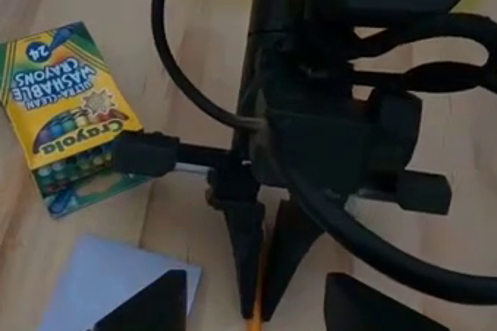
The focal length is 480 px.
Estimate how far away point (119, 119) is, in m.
0.298
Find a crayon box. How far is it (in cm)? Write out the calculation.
Location: (68, 110)
Edges: (33, 35), (108, 197)
Span in the image = √((108 - 33)² + (197 - 35)²) = 179 px
True span ≈ 12.1 cm
Distance from the camera = focal length · true span / span in the image = 480 · 12.1 / 179 = 32.4 cm
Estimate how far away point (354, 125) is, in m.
0.189
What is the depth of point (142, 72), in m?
0.349
